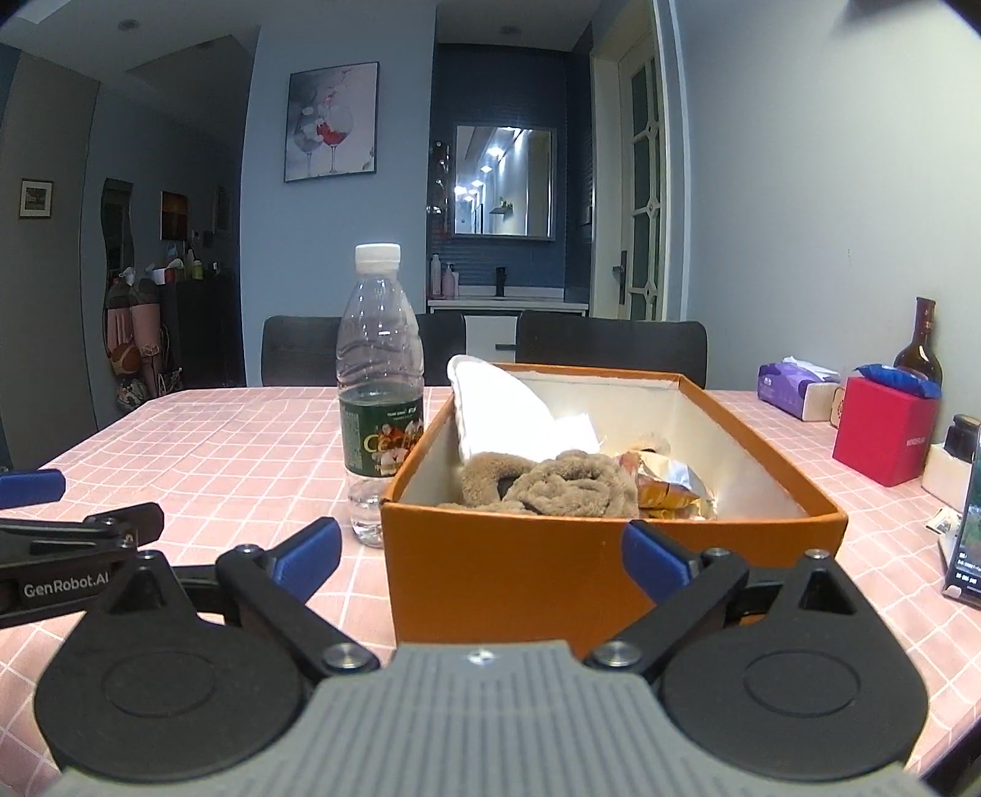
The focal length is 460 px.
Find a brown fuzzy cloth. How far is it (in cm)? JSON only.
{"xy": [577, 482], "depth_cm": 25.4}
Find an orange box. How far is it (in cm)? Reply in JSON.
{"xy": [468, 577], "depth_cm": 17.8}
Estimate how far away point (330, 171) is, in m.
1.822
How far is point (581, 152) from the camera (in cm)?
219.3
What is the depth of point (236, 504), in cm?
39.4
